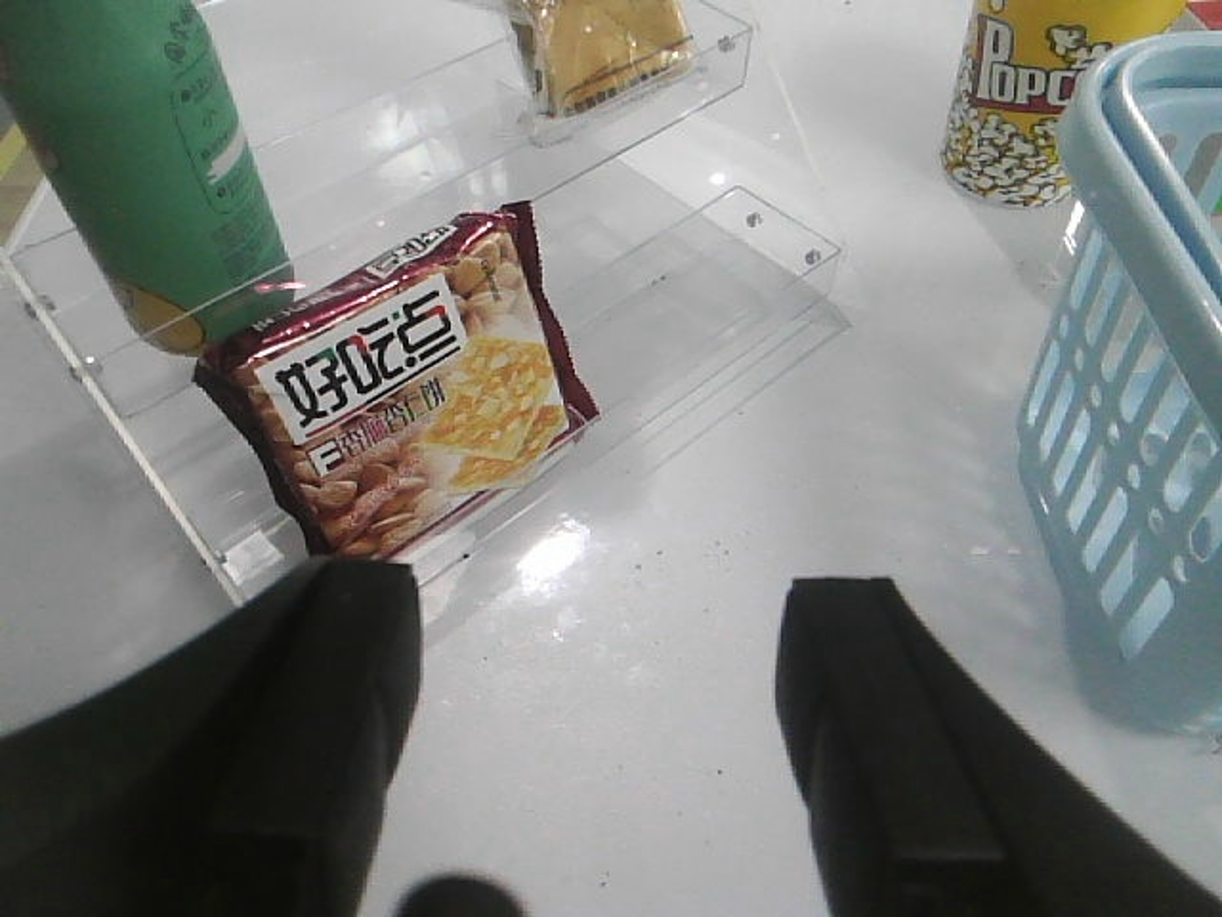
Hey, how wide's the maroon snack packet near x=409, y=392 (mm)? That'd be about 137 mm.
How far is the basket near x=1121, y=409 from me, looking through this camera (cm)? Maybe 34.3 cm.
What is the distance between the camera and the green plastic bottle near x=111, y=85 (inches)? The depth is 11.2 in.
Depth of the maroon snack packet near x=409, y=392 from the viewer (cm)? About 37.3 cm from the camera.
